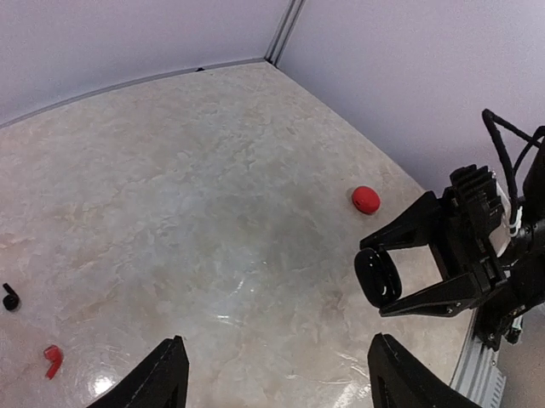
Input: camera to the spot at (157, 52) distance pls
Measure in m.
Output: around 0.503 m
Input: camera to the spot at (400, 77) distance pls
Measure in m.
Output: around 0.596 m
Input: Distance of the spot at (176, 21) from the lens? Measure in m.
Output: around 0.480 m
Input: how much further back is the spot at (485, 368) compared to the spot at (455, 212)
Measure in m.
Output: around 0.120 m
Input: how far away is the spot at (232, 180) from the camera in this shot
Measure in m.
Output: around 0.414 m
